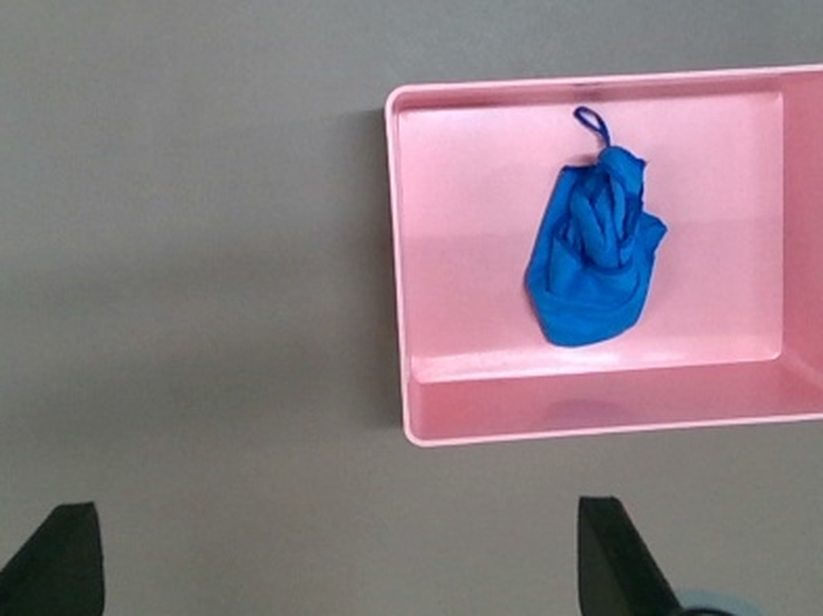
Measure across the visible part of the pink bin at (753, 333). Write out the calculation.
Actual span ≈ 25.5 cm
Edge pixels: (629, 77), (647, 429)
Span in pixels = sqrt((647 - 629)^2 + (429 - 77)^2) = 352 px
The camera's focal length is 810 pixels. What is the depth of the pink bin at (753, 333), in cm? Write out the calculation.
Distance from the camera = focal length * actual span / span in pixels = 810 * 25.5 / 352 = 58.7 cm
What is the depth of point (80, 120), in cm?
60.4
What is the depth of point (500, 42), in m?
0.602
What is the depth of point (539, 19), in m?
0.601
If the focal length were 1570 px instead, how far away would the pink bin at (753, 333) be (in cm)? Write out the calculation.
Distance from the camera = focal length * actual span / span in pixels = 1570 * 25.5 / 352 = 113.7 cm
